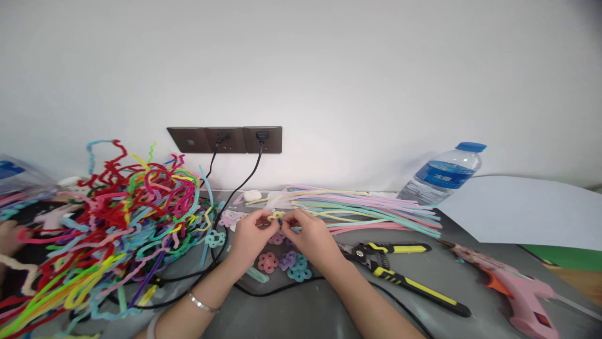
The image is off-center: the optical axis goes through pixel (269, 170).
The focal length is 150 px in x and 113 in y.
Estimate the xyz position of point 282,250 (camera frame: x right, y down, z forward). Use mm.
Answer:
(26, 216, 297)

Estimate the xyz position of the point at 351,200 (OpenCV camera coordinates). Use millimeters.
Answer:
(204, 98, 365)

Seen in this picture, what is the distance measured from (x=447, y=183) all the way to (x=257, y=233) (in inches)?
15.20

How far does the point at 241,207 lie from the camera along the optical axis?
1.297 feet

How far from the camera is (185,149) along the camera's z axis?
357 millimetres

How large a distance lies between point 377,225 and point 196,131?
0.475m

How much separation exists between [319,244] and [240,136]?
1.006 feet

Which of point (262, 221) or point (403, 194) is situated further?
point (403, 194)

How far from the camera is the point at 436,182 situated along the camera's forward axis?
0.301 metres

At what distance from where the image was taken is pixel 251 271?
0.868ft

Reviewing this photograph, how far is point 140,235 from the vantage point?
0.250 metres

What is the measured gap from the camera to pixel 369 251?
282 millimetres

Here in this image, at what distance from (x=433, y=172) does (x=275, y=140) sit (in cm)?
33.5

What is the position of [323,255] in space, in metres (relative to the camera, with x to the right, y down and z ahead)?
(0.082, 0.172, 0.221)

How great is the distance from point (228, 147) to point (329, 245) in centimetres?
32.2

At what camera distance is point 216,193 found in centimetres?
41.1

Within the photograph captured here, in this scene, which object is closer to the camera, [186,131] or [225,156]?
[186,131]

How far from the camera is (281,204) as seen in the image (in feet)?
1.284

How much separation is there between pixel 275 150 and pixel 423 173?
1.068 ft

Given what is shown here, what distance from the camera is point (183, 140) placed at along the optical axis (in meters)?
0.337

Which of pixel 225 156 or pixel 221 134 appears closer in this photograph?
pixel 221 134
